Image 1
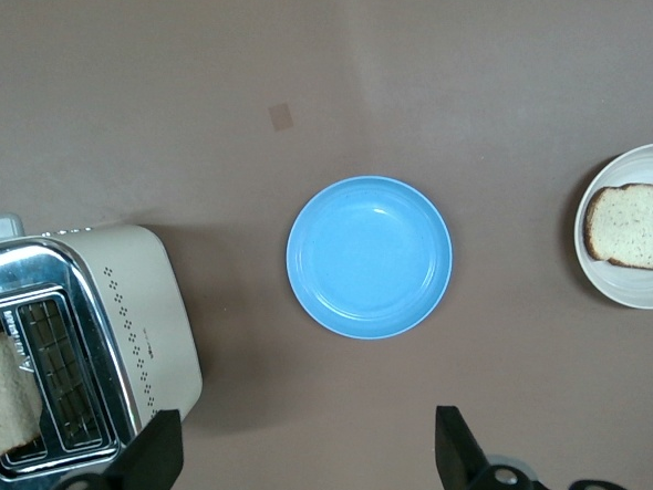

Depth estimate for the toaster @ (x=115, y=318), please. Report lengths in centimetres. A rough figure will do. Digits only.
39
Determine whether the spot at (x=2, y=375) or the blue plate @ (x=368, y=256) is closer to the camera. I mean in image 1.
spot at (x=2, y=375)
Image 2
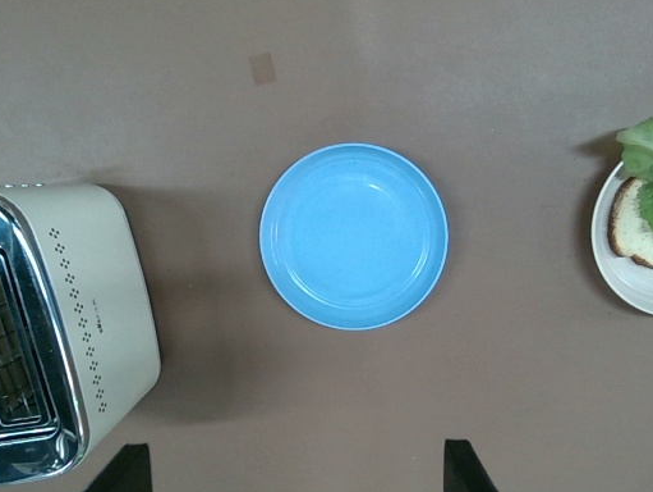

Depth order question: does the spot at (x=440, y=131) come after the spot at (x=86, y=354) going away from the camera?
yes
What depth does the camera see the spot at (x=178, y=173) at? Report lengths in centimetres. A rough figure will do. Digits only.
55
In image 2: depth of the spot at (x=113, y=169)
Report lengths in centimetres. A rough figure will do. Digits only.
55
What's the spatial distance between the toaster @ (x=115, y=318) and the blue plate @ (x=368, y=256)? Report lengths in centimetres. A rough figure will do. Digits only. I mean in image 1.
29
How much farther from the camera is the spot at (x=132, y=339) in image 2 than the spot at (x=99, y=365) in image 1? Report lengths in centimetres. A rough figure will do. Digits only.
12
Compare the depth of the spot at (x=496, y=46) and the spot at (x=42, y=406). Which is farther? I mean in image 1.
spot at (x=496, y=46)
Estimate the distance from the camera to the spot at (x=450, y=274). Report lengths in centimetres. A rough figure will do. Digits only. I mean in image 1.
54
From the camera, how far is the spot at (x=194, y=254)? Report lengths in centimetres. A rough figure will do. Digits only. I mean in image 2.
56
